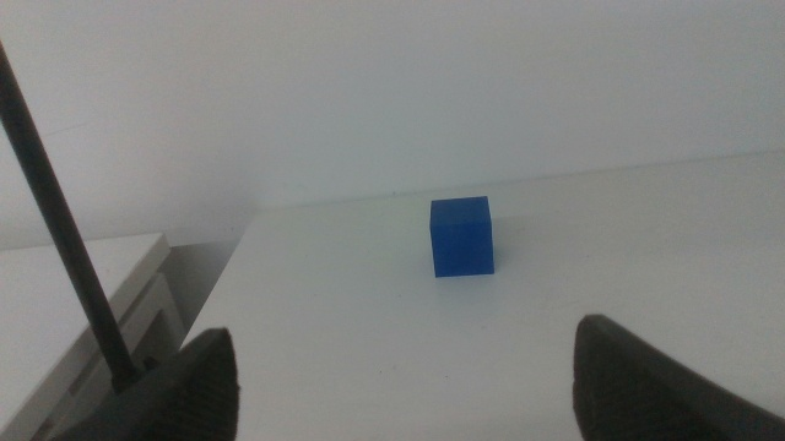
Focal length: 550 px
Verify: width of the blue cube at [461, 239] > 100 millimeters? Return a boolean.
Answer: False
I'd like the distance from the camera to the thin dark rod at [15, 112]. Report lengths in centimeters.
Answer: 38.2
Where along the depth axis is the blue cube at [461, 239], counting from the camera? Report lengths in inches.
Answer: 18.0
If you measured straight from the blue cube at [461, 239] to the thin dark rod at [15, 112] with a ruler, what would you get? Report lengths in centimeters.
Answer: 33.7
